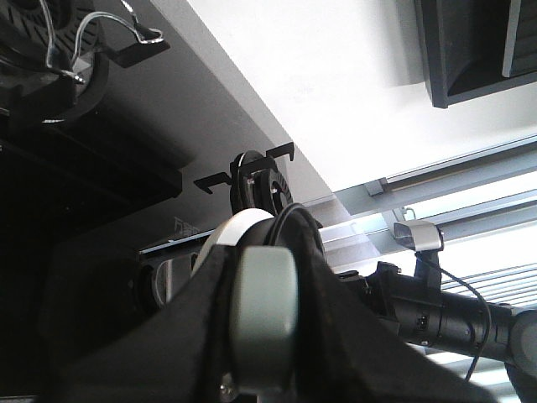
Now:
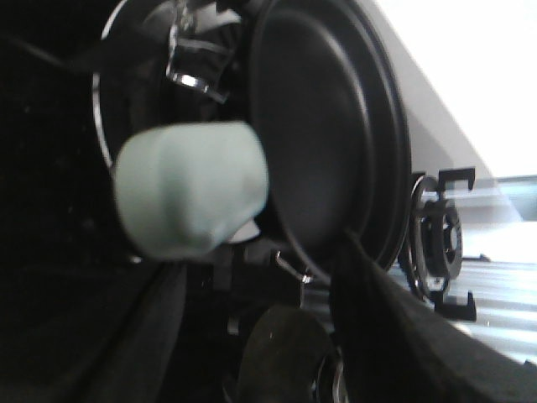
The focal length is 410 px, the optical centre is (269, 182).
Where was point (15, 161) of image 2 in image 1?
out of view
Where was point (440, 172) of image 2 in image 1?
[267, 151]
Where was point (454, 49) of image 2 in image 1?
[262, 51]
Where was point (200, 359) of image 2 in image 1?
out of view
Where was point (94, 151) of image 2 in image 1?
out of view
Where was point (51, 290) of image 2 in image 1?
out of view
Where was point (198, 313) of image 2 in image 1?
out of view
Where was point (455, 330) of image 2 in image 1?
on the gripper
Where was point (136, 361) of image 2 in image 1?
on the gripper
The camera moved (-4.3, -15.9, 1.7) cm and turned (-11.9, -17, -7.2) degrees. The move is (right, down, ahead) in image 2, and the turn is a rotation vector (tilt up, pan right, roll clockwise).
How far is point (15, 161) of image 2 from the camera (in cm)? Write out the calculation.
In image 1: out of view, so can't triangulate
Depth ≈ 17.0 cm
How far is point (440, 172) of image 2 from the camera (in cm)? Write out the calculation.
In image 1: (267, 151)
Lens distortion: small
Corrected for the turn = (267, 151) rotated by (11.9, 17, 7.2) degrees = (405, 67)
Disparity in y = 67 - 172 = -105 px
Pixels from centre = 67 - 182 = -115 px
Depth = (focal length * move down - pixels from centre * move ahead) / disparity = (410 * (-15.9) - (-115) * 1.7) / (-105) = (-6519 - (-195.5)) / (-105) = -6323.5 / (-105) = 60.2 cm
